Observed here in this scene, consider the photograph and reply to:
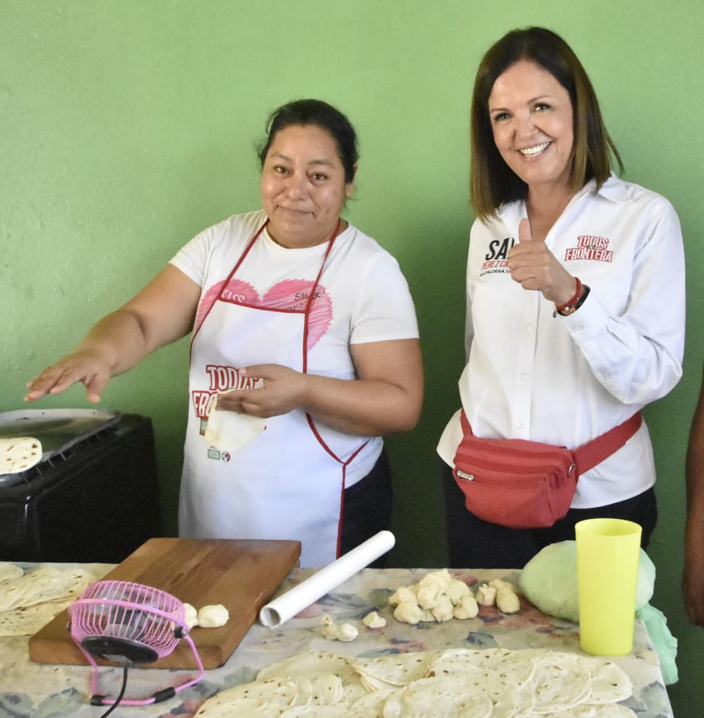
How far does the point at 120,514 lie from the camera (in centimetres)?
172

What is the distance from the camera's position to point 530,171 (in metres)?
1.36

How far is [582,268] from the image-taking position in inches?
51.7

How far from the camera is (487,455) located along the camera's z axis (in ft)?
4.40

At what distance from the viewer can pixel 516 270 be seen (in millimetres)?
1167

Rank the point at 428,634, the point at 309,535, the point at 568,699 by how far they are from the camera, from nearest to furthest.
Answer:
the point at 568,699
the point at 428,634
the point at 309,535

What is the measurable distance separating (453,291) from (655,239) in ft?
2.00

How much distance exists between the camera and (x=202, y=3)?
181 cm

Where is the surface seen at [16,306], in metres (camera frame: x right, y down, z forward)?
(-0.88, -0.14, 1.98)

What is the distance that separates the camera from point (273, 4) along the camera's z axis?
70.1 inches

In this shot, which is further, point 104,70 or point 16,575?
point 104,70

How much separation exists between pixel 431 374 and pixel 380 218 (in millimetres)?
397

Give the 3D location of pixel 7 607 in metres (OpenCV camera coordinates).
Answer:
(-0.48, 0.34, 1.05)

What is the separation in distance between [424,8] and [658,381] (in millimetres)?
1015

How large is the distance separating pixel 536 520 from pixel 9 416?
1315 mm

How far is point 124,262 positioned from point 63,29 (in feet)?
1.91

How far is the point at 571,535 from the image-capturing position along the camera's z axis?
137 cm

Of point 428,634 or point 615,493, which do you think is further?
point 615,493

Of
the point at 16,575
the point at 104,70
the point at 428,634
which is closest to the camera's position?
the point at 428,634

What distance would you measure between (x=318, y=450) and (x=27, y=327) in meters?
0.96

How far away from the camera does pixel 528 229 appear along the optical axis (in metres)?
1.37

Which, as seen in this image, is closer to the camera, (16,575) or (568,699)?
(568,699)

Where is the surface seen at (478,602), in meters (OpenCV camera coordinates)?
(0.17, 0.33, 1.03)
